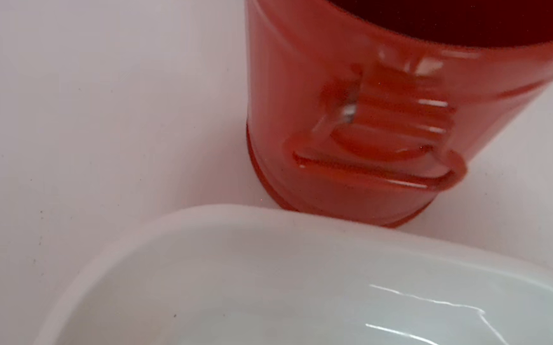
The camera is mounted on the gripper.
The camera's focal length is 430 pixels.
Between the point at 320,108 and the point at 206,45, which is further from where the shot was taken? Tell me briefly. It's the point at 206,45.
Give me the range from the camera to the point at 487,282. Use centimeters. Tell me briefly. Estimated at 11.4 cm.
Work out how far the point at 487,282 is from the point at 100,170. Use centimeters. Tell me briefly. About 15.6 cm, straight-line.
